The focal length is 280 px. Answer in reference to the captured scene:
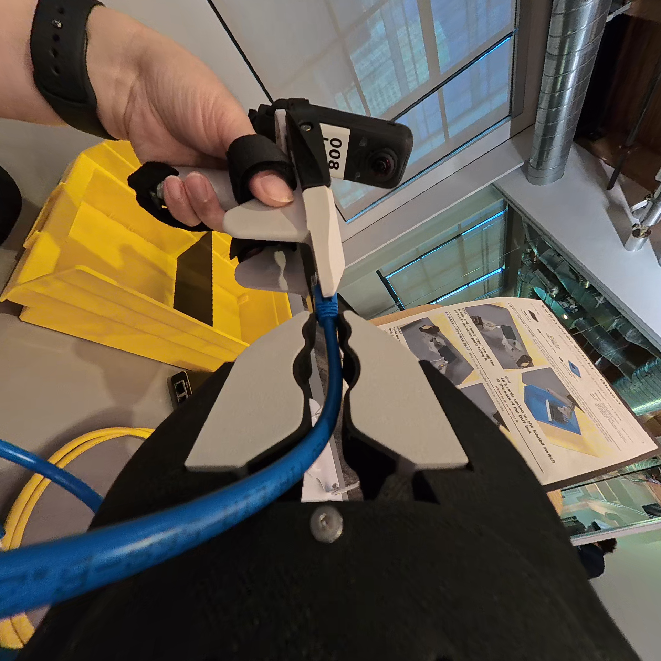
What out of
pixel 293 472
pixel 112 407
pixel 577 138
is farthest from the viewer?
pixel 577 138

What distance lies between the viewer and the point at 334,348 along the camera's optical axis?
120mm

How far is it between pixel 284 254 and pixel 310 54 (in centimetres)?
290.4

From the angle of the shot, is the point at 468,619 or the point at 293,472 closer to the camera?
the point at 468,619

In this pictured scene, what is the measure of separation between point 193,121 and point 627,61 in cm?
393.4

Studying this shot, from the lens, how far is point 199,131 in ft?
0.517

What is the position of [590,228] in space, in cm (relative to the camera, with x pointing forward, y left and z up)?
(248.8, -233.0, 91.9)

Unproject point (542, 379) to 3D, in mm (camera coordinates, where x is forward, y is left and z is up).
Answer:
(416, -317, -73)

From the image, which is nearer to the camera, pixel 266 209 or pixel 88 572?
pixel 88 572

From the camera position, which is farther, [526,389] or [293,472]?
[526,389]

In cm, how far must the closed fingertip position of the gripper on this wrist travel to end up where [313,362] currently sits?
58.4

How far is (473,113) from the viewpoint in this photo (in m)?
2.861

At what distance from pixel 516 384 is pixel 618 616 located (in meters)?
3.968

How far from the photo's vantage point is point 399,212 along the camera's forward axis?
11.297 feet

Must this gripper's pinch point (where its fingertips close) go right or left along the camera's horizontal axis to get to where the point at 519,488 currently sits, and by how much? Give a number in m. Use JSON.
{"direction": "right", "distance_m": 0.042}

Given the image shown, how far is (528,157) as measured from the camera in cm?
289.7

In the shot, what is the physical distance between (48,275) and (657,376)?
443.5 centimetres

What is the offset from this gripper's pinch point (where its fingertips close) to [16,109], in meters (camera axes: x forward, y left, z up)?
(0.023, 0.189, 0.127)

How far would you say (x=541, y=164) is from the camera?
2675 mm

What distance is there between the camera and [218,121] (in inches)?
6.05

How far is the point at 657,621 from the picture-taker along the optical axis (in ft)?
7.811

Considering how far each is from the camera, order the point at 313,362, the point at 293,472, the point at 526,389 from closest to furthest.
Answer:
the point at 293,472, the point at 526,389, the point at 313,362

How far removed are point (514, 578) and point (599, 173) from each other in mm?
3907

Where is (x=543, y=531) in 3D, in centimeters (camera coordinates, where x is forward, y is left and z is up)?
(5.3, -4.1, -3.8)

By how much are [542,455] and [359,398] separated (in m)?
0.404

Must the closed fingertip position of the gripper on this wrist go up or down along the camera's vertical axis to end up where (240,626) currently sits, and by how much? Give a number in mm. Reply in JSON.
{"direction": "down", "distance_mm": 49}

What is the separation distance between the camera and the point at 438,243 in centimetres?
434.4
